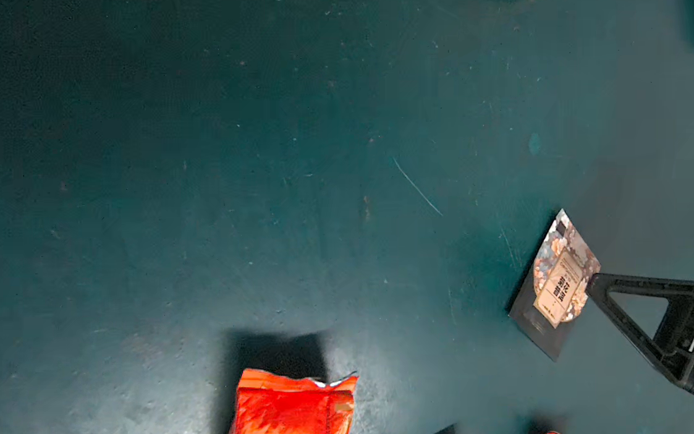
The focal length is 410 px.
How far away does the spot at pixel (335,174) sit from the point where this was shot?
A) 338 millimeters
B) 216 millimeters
B
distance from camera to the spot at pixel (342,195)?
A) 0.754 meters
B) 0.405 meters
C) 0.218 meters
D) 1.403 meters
C
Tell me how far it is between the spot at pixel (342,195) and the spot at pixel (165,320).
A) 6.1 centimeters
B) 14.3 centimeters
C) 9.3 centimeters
C
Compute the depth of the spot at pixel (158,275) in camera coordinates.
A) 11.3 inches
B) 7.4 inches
B
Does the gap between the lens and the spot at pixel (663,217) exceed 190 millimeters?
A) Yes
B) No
A
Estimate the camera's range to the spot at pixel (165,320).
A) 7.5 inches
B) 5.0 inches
A
